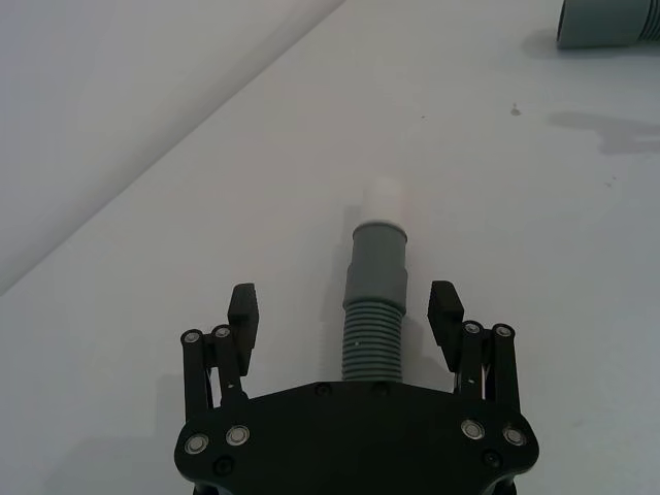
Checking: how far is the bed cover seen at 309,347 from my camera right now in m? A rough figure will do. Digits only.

Not in the image

